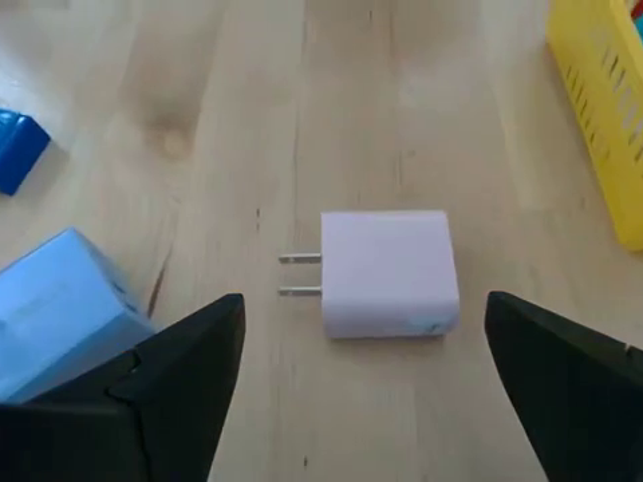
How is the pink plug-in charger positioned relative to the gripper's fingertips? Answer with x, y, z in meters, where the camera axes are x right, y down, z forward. (0.008, -0.008, 0.026)
